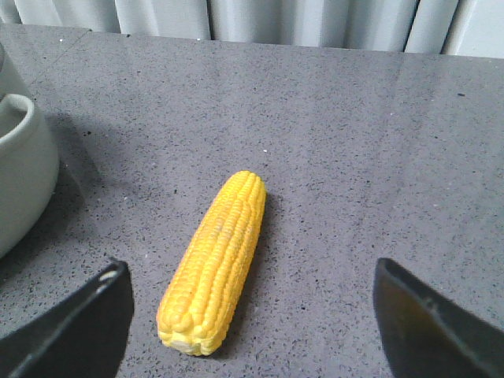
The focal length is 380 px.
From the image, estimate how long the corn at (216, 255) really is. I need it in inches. 6.1in
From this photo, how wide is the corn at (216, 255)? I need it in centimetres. 4.8cm
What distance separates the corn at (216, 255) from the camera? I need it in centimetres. 26.7cm
